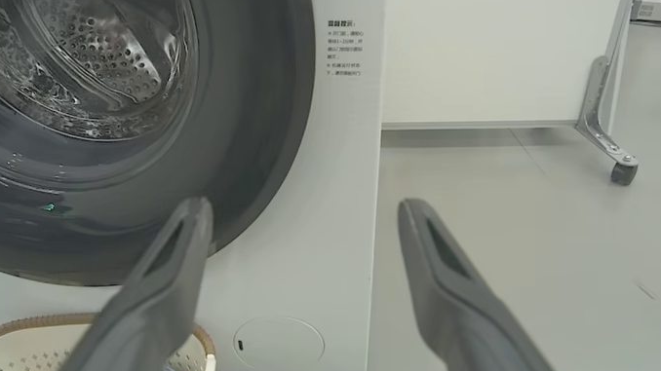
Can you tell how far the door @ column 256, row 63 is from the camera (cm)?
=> 34.3 cm.
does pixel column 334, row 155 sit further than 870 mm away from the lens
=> No.
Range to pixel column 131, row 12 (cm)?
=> 39.1 cm.
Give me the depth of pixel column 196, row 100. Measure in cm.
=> 37.9 cm.
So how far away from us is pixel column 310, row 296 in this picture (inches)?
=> 20.4 in.
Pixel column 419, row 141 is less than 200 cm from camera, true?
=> Yes.
